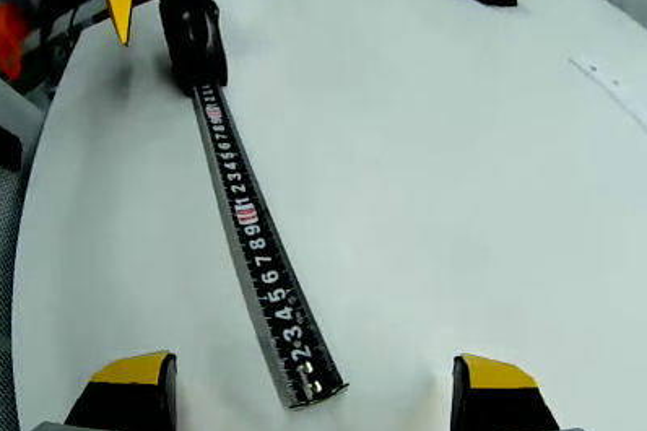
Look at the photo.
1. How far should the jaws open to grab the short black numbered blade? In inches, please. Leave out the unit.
1.0
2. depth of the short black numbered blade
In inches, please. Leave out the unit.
5.3
